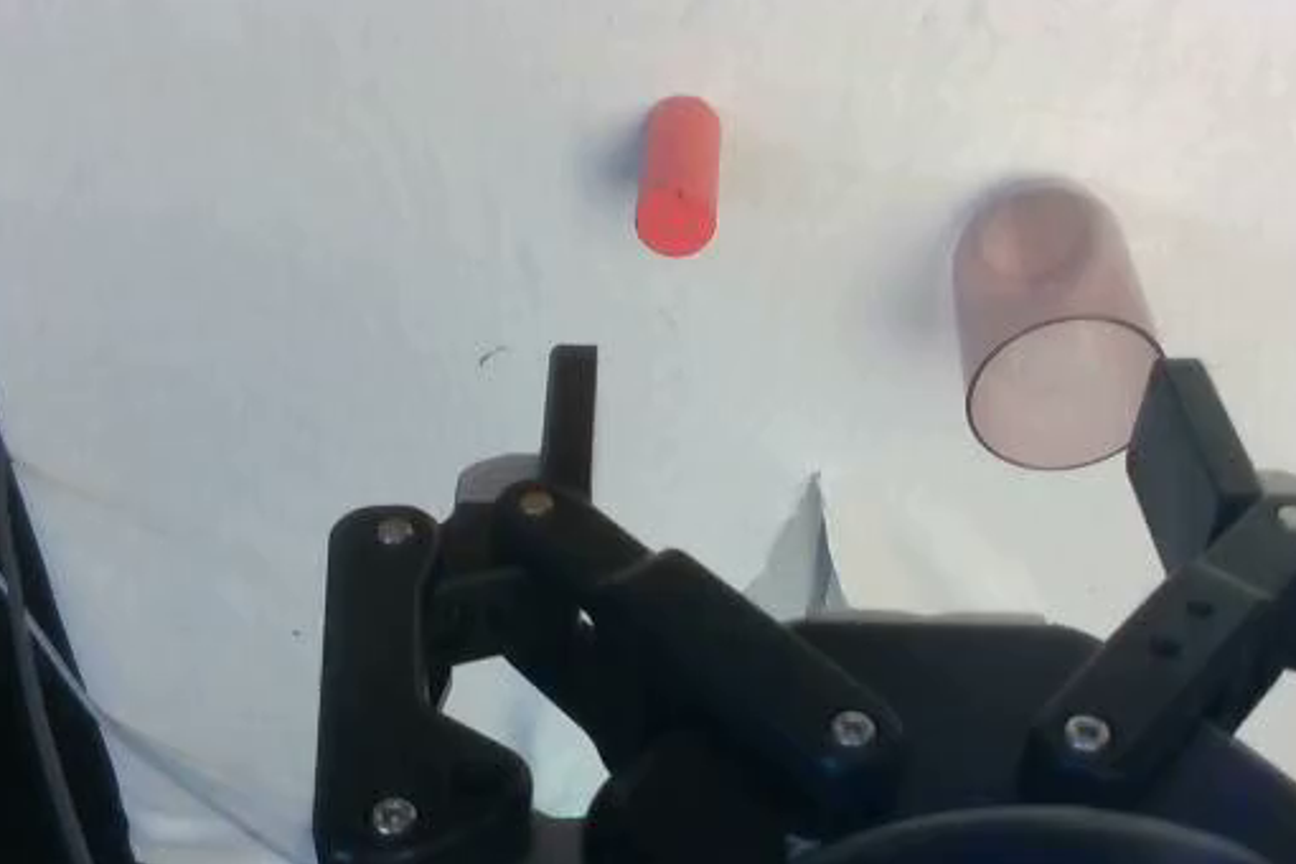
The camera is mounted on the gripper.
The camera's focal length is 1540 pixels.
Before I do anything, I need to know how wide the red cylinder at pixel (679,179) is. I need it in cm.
About 2.7 centimeters.
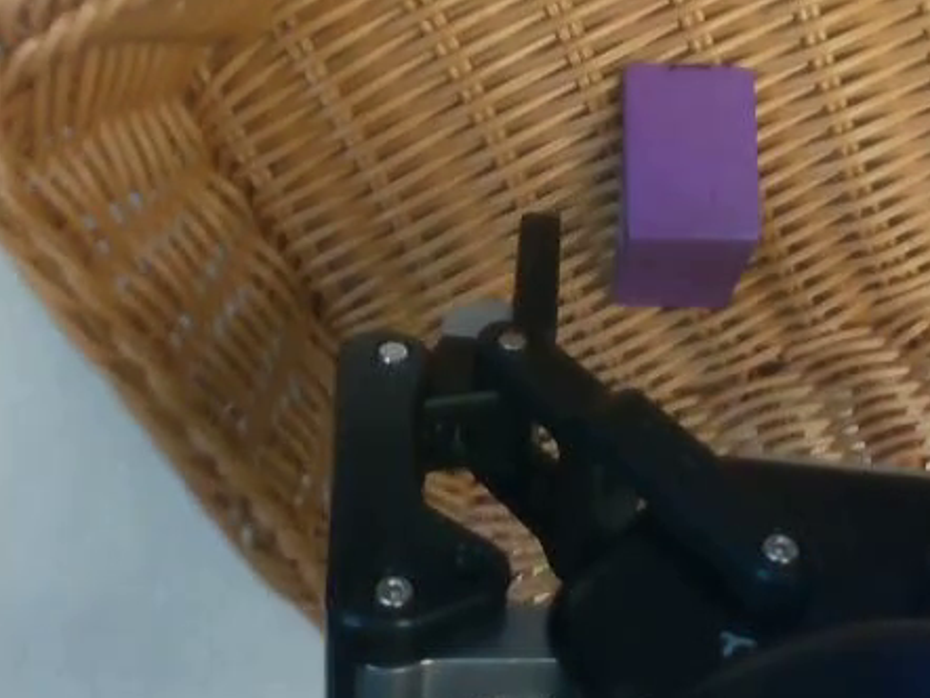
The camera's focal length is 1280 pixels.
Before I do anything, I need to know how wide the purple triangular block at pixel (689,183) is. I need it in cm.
About 3.1 centimeters.
